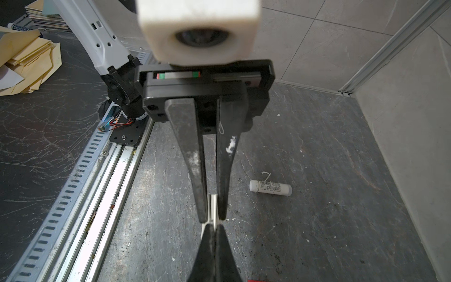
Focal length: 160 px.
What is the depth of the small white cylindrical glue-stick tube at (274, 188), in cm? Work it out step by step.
Real size ≈ 10.3 cm
Edge pixels: (249, 185), (292, 190)
Size in the image = sqrt((292 - 249)^2 + (190 - 185)^2) = 43 px
Depth = focal length * real size / size in the image = 160 * 10.3 / 43 = 38.3 cm
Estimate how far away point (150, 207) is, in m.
0.344
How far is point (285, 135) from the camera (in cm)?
48.5
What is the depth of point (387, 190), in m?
0.437
